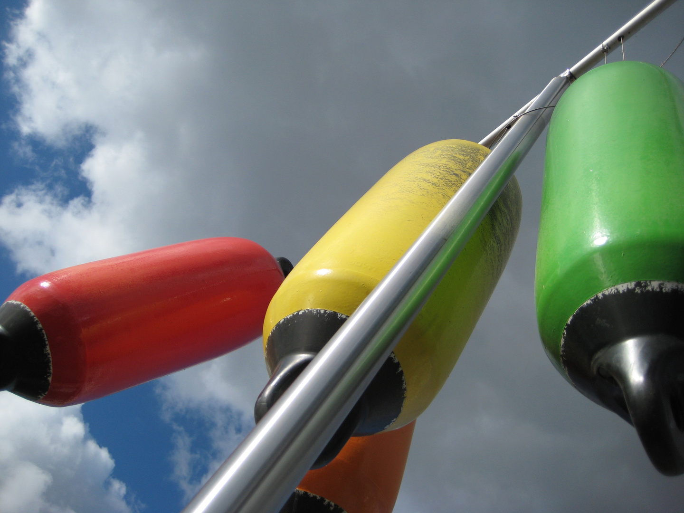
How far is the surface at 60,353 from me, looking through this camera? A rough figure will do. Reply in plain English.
The surface at 60,353 is at a depth of 1070 mm.
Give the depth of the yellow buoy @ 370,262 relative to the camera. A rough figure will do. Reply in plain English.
The yellow buoy @ 370,262 is at a depth of 891 mm.
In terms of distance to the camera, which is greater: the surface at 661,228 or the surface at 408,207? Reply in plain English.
Measured from the camera, the farther of the surface at 661,228 and the surface at 408,207 is the surface at 408,207.
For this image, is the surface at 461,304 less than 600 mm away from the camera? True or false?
false
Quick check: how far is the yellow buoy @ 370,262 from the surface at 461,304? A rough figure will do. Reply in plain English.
From the yellow buoy @ 370,262 to the surface at 461,304 it is 137 mm.
